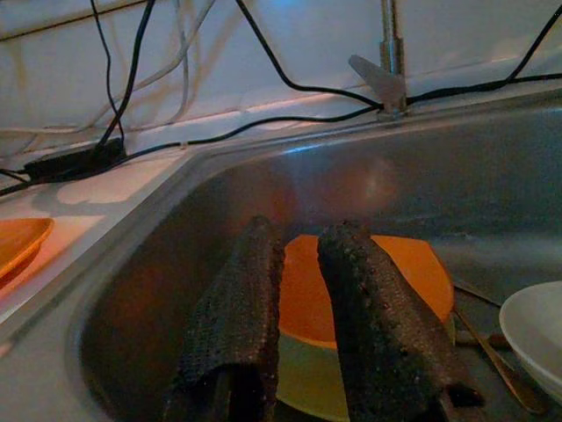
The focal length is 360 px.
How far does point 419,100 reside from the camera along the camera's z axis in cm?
46.9

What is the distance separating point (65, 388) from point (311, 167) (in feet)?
1.094

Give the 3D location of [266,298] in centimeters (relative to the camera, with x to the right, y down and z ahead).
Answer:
(-0.3, 1.8, 6.7)

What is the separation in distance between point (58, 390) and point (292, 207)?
32.2 centimetres

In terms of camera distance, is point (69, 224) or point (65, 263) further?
point (69, 224)

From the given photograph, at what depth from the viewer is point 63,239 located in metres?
0.306

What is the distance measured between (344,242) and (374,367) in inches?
1.21

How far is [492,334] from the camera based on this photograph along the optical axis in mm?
347

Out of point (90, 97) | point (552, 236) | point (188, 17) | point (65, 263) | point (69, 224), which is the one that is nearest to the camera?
point (65, 263)

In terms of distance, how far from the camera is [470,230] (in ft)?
1.423

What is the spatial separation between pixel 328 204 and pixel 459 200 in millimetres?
157

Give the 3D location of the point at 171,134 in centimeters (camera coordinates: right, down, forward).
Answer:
(-16.7, -10.9, 53.3)

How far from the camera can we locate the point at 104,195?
0.412 meters

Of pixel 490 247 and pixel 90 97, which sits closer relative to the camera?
pixel 490 247

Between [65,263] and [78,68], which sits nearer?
[65,263]

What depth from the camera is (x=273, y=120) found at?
504mm

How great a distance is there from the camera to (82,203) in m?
0.401

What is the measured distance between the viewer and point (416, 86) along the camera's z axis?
0.471 m

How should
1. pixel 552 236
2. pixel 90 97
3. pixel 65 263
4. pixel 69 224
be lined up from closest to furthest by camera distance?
pixel 65 263
pixel 69 224
pixel 552 236
pixel 90 97

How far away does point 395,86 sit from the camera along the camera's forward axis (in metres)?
0.397

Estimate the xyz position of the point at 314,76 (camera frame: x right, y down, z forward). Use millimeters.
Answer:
(45, -177, 481)

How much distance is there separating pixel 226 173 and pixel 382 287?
0.359 m

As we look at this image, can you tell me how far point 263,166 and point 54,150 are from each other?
382mm
